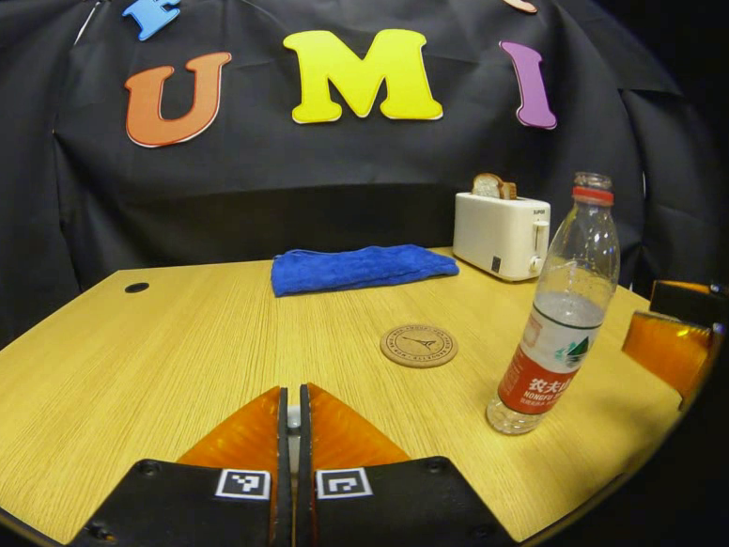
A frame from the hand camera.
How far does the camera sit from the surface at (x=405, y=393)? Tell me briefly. From where the picture was taken, the surface at (x=405, y=393) is about 0.251 m away.
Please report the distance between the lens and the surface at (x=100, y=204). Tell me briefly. The distance between the lens and the surface at (x=100, y=204) is 0.531 m.
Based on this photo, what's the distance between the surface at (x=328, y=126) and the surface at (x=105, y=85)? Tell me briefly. The straight-line distance between the surface at (x=328, y=126) and the surface at (x=105, y=85) is 0.654 m.
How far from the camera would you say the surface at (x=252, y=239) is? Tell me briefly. Measured from the camera, the surface at (x=252, y=239) is 0.618 m away.
